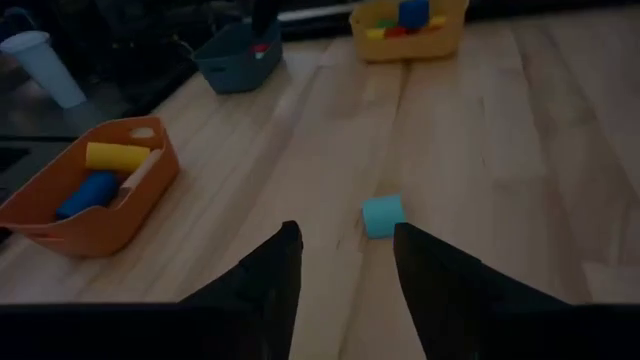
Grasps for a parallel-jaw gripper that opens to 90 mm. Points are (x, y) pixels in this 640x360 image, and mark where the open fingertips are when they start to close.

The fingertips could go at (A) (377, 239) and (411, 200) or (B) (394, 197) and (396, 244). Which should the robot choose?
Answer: B

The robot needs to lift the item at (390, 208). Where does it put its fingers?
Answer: [[350, 224], [416, 217]]

